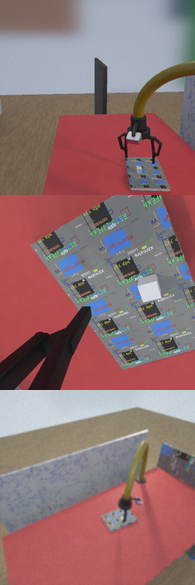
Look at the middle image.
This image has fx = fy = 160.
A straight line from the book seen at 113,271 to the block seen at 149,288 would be 2 in long.
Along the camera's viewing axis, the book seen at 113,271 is 7 in out.
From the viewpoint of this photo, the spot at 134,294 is 7 in away.
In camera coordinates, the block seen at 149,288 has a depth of 6 in.
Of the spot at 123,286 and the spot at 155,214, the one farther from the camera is the spot at 123,286.
